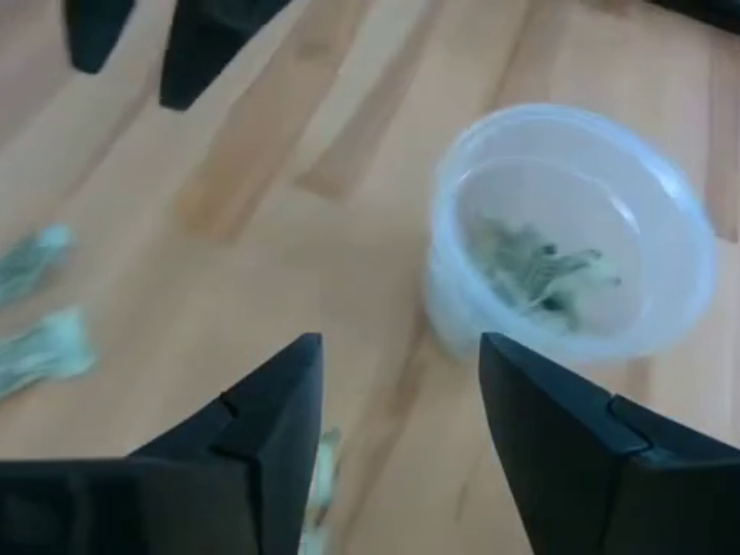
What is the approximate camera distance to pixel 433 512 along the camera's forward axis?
0.697ft

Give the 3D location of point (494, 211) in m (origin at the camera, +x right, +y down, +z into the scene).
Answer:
(0.059, -0.031, 0.240)

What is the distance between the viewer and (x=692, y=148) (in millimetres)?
327

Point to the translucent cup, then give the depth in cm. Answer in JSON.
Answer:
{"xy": [569, 245], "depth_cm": 24.5}

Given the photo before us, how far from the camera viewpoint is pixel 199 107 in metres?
0.29

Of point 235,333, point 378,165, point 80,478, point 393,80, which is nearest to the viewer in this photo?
point 80,478

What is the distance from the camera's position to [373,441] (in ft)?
0.73

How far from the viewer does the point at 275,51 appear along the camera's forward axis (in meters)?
0.31

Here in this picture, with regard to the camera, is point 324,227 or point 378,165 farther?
point 378,165

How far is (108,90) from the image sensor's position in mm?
282

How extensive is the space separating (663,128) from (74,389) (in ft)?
1.22

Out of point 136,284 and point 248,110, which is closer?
point 136,284

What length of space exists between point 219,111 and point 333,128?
6.6 cm

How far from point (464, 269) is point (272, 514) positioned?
0.12 metres

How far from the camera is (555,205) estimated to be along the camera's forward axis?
0.776ft

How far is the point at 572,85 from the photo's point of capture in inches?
13.25

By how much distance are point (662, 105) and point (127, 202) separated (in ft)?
1.13

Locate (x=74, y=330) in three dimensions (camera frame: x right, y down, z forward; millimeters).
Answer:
(-130, 23, 219)
